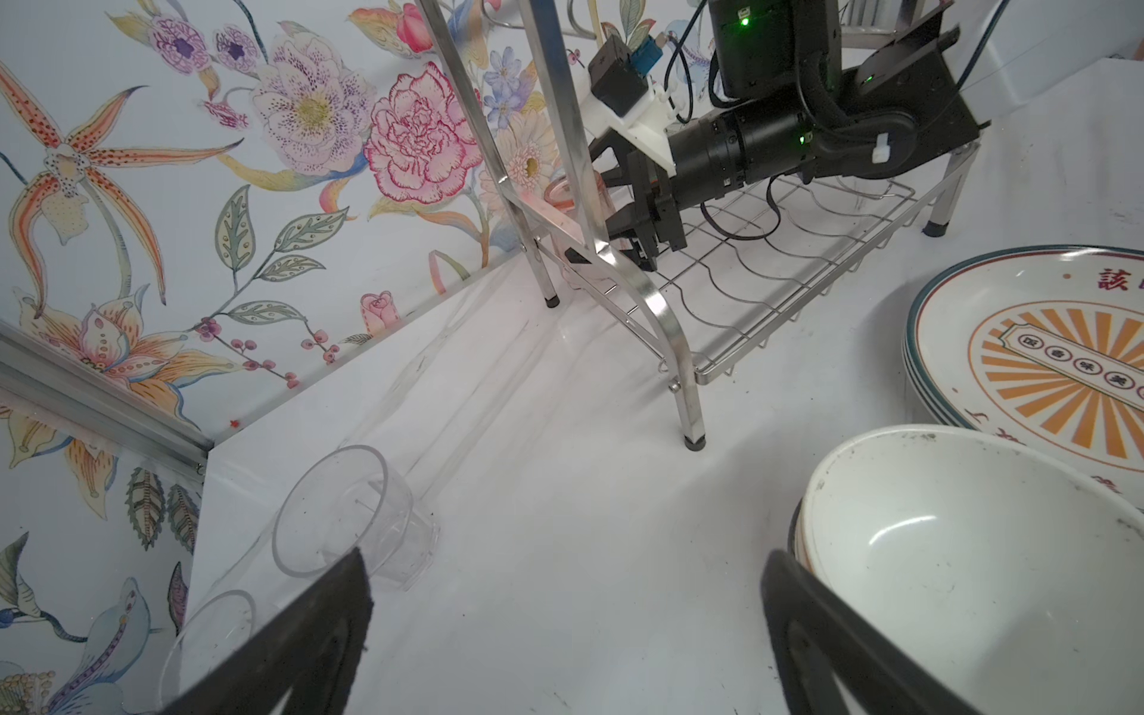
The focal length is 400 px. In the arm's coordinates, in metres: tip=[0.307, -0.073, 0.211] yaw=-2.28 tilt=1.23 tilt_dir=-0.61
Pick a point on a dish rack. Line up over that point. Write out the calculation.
Dish rack: pixel (729, 289)
Spot straight below the gripper: (662, 680)
Error right in the image ≈ 0.119 m
Error up in the image ≈ 0.292 m
Image right, in the arm's axes = (cos(yaw), sin(yaw)) = (cos(-2.28), sin(-2.28)) = (-0.651, -0.759)
Image up, in the arm's axes = (-sin(yaw), cos(yaw)) = (0.759, -0.651)
Move = error right · image right + error up · image up = 0.119 · (-0.651, -0.759) + 0.292 · (0.759, -0.651) = (0.144, -0.280) m
New position = tip + move = (0.307, -0.073) + (0.144, -0.280) = (0.451, -0.353) m
Distance to move = √(0.144² + (-0.280)²) = 0.315 m
Already lined up (within 0.02 m)? 0.315 ≥ 0.02, so no
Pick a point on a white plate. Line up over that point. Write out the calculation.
White plate: pixel (1026, 323)
Spot straight below the gripper: (662, 680)
Error right in the image ≈ 0.294 m
Error up in the image ≈ 0.177 m
Image right, in the arm's axes = (cos(yaw), sin(yaw)) = (cos(-2.28), sin(-2.28)) = (-0.651, -0.759)
Image up, in the arm's axes = (-sin(yaw), cos(yaw)) = (0.759, -0.651)
Move = error right · image right + error up · image up = 0.294 · (-0.651, -0.759) + 0.177 · (0.759, -0.651) = (-0.057, -0.338) m
New position = tip + move = (0.307, -0.073) + (-0.057, -0.338) = (0.250, -0.411) m
Distance to move = √((-0.057)² + (-0.338)²) = 0.343 m
Already lined up (within 0.02 m)? 0.343 ≥ 0.02, so no
